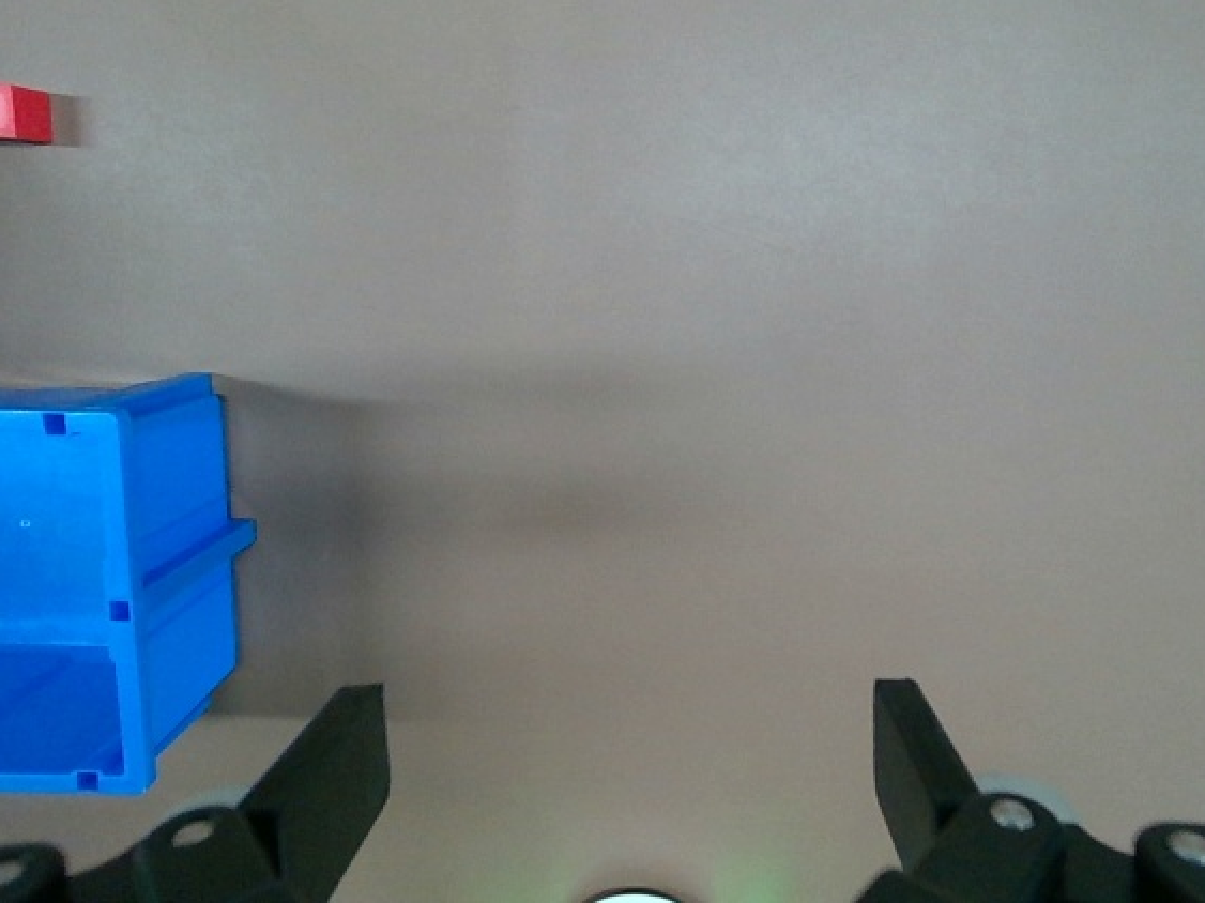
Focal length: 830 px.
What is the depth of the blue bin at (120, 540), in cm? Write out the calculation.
Actual span ≈ 25.3 cm
Edge pixels: (125, 390), (125, 792)
Span in the image = 792 - 390 = 402 px
Depth = focal length × actual span / span in the image = 830 × 25.3 / 402 = 52.2 cm
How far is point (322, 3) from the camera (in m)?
0.581
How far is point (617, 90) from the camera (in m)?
0.592
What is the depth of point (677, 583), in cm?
65.5
